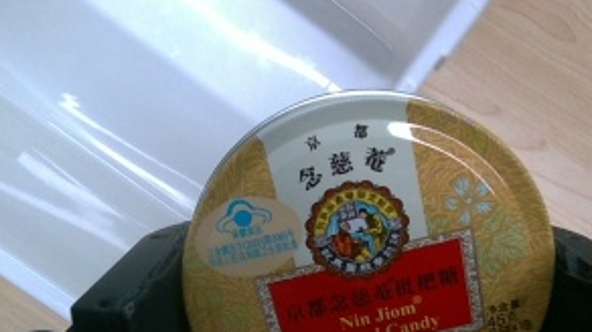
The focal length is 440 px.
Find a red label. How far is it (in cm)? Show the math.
Location: (343, 316)
Endpoints: (280, 326), (467, 280)
Size in pixels = sqrt((467 - 280)^2 + (326 - 280)^2) = 193 px
Actual size ≈ 3.1 cm
Distance from the camera = focal length * actual size / size in pixels = 440 * 3.1 / 193 = 7.1 cm
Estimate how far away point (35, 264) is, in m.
0.253
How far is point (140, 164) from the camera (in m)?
0.249
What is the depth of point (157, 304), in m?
0.069
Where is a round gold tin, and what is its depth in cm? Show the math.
Location: (370, 250)
Endpoints: (183, 266), (552, 266)
Size in pixels = 552 - 183 = 369 px
Actual size ≈ 6.0 cm
Distance from the camera = focal length * actual size / size in pixels = 440 * 6.0 / 369 = 7.2 cm
